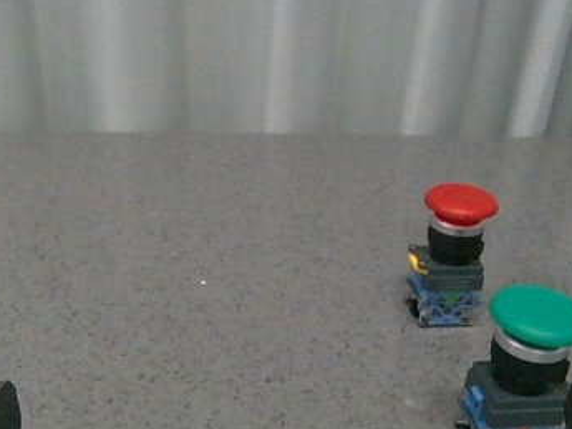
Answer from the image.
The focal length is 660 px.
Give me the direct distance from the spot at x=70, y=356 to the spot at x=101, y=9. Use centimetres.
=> They're about 38.5 centimetres apart.
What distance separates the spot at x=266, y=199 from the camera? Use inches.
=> Roughly 20.9 inches.
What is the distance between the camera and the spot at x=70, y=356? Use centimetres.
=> Depth: 33.9 centimetres.
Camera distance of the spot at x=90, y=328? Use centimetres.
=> About 36.3 centimetres from the camera.
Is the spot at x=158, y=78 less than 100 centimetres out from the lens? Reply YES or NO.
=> YES.
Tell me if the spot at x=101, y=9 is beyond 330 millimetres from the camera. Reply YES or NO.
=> YES.
